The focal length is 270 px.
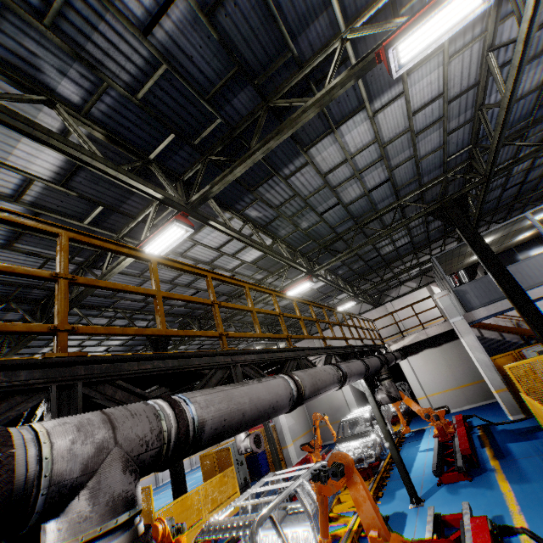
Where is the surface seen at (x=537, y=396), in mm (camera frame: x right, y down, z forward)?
(7417, 3489, 7570)

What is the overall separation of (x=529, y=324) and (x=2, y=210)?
12189 millimetres

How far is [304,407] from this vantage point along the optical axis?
1866 centimetres

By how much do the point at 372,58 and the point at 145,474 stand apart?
6393mm

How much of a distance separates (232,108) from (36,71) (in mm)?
3347

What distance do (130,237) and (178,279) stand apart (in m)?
3.56

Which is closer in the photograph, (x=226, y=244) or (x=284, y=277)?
(x=226, y=244)

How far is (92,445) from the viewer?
5.13ft

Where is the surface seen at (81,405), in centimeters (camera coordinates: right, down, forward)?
(-144, 102, 206)

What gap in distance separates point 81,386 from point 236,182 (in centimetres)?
673

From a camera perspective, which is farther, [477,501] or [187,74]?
[477,501]

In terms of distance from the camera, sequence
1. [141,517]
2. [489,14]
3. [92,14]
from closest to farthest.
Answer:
1. [141,517]
2. [92,14]
3. [489,14]

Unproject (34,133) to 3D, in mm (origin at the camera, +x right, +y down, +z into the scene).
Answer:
(-3610, -2099, 4133)

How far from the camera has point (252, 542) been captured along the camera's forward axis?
4.14m

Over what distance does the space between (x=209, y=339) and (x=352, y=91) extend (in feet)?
63.4

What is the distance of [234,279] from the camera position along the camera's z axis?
4.89 meters

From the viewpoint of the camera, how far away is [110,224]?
7793 millimetres

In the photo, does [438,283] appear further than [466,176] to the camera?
Yes

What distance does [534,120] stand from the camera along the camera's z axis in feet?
31.5

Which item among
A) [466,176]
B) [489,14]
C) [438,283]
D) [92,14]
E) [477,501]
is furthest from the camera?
[438,283]

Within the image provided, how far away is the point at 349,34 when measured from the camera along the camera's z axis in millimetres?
5180

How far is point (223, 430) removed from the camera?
7.98 ft

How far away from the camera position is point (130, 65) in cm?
473
